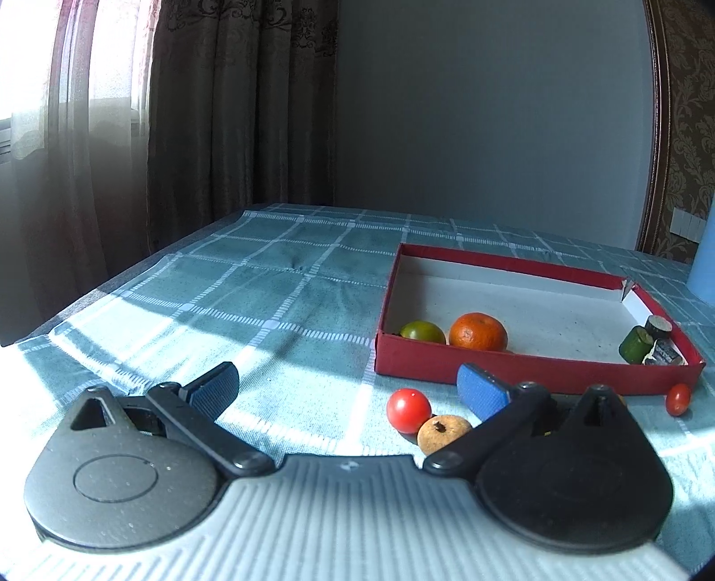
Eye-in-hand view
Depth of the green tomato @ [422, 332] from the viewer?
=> It's roughly 22.0 cm from the lens.
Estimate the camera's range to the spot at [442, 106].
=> Looks like 109.4 cm.
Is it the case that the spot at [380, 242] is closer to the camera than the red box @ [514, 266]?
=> No
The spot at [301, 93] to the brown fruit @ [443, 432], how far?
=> It comes to 122.3 cm.
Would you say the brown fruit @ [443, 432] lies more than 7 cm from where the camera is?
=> Yes
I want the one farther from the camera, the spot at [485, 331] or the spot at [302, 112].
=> The spot at [302, 112] is deeper.
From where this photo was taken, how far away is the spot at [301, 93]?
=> Maybe 106.9 cm.
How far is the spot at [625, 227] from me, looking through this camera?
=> Roughly 91.9 cm.
